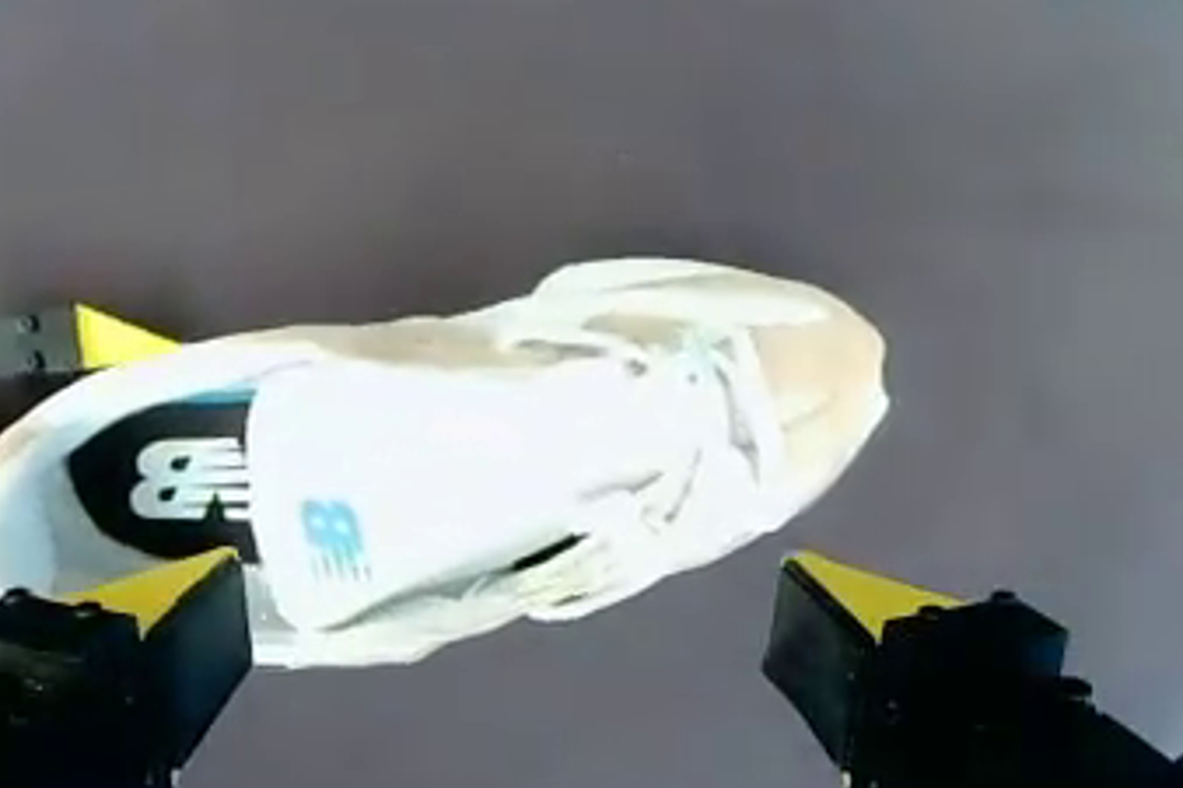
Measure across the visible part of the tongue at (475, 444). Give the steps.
True size ≈ 10.3 cm
Edges: (254, 518), (643, 388)
Size in pixels = sqrt((643 - 254)^2 + (518 - 388)^2) = 410 px
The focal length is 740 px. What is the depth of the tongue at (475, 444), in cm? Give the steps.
Distance from the camera = focal length * true size / size in pixels = 740 * 10.3 / 410 = 18.6 cm
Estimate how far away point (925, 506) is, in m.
0.29
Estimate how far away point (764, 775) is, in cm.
27.5
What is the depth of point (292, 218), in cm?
25.6
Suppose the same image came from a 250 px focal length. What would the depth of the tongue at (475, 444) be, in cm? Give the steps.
Distance from the camera = focal length * true size / size in pixels = 250 * 10.3 / 410 = 6.3 cm
